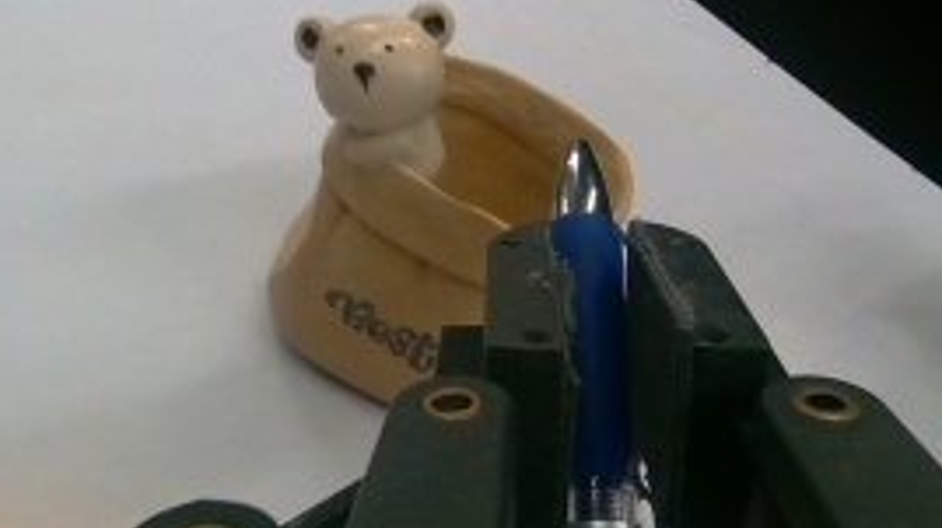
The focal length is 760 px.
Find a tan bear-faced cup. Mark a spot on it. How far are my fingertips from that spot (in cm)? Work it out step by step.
Where the fingertips would meet: at (578, 289), depth ≈ 11.2 cm
Tan bear-faced cup: at (400, 145), depth ≈ 16.8 cm
Forward = object depth - fingertip depth = 16.8 - 11.2 = 5.6 cm
Right of the fingertips ≈ -3.4 cm
Down from the fingertips ≈ -3.1 cm
Total distance = sqrt(forward^2 + right^2 + down^2) = sqrt(5.6^2 + (-3.4)^2 + (-3.1)^2) = 7.2 cm
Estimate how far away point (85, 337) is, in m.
0.20
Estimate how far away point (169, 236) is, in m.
0.24
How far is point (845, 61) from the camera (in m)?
1.09
